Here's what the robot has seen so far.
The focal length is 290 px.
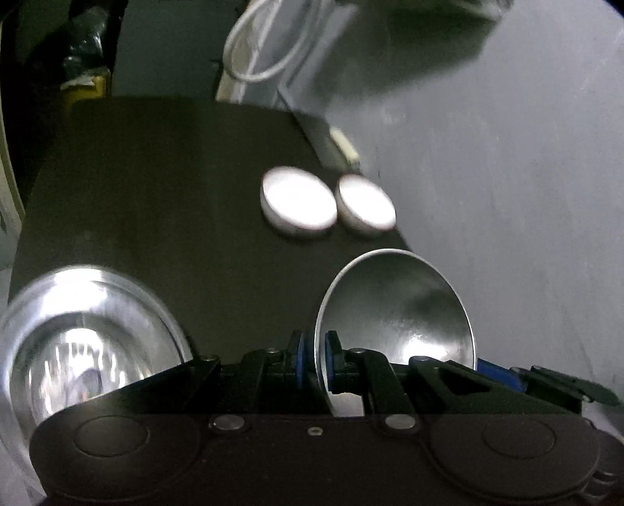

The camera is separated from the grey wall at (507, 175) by 27.1 cm.
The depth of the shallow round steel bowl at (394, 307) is 18.6 cm.
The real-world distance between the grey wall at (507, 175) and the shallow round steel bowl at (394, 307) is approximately 23.2 cm.
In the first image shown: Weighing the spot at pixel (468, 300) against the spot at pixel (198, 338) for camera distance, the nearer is the spot at pixel (198, 338).
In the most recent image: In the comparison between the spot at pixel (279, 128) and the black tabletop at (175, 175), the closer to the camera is the black tabletop at (175, 175).
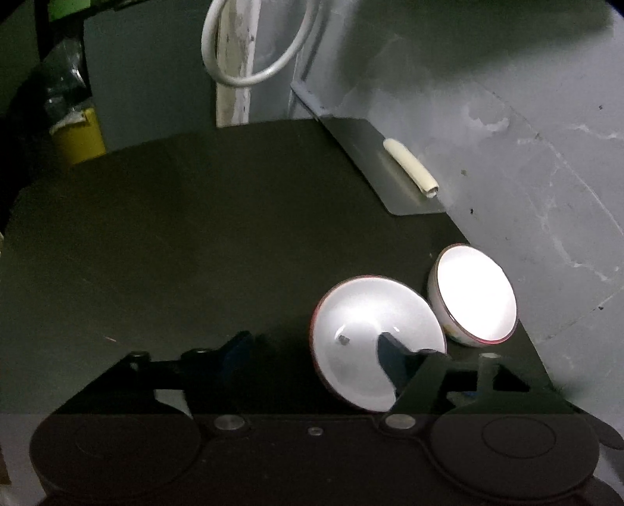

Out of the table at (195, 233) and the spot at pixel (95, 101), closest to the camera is the table at (195, 233).
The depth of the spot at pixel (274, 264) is 22.1 cm.
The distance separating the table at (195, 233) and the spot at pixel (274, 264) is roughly 7.1 cm.
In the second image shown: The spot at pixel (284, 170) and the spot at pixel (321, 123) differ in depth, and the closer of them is the spot at pixel (284, 170).
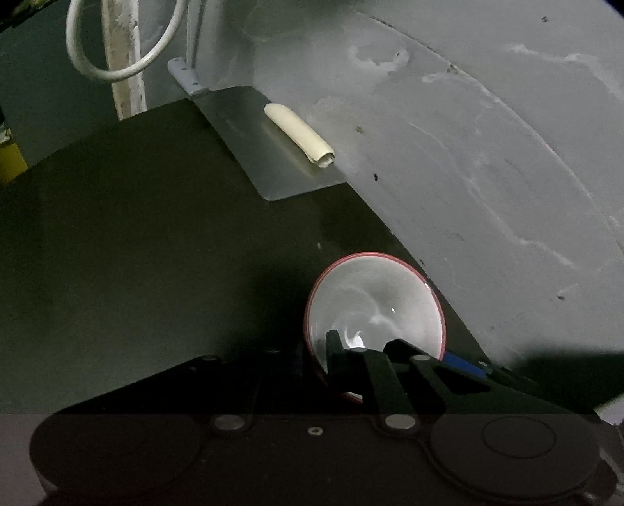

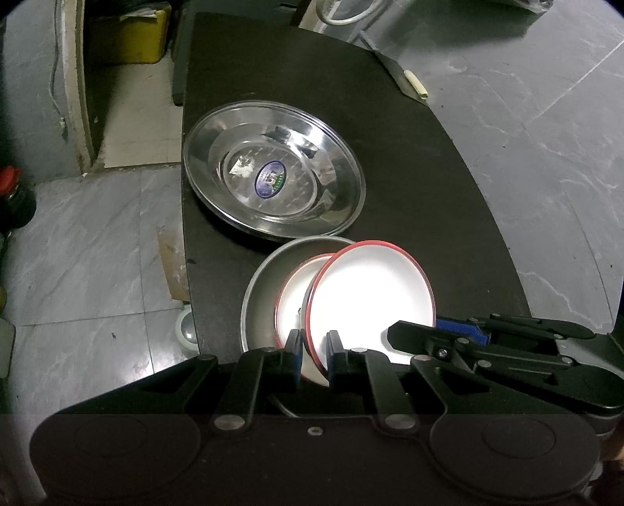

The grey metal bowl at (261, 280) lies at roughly 16.2 cm from the camera.
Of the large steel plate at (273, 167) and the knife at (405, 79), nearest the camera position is the large steel plate.
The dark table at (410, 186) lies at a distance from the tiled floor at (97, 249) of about 98.0 cm.
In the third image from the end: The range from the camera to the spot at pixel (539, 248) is 21.0 cm.
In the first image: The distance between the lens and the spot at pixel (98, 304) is 16.3 cm.
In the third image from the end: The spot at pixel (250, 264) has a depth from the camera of 21.6 cm.
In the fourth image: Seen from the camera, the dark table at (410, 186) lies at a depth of 35.3 cm.
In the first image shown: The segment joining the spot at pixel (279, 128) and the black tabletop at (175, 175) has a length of 22.6 cm.
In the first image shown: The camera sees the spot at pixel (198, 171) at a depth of 31.4 cm.
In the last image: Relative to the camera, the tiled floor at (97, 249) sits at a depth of 79.6 cm.
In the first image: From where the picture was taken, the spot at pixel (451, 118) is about 32.0 cm away.
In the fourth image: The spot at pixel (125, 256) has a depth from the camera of 83.5 cm.
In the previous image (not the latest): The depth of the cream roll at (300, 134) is 24.6 cm.
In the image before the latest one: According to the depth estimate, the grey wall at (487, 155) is 14.4 cm from the camera.
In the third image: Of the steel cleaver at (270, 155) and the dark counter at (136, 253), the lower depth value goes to the dark counter.
